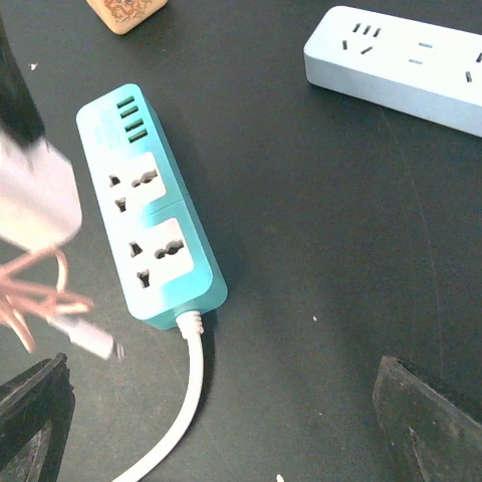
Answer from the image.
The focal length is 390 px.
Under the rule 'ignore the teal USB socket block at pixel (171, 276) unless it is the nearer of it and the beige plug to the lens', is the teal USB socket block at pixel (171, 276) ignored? No.
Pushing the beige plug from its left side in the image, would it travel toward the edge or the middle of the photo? The middle.
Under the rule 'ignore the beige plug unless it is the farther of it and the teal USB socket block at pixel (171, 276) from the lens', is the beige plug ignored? No.
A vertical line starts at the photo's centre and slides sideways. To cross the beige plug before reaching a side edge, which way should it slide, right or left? Left.
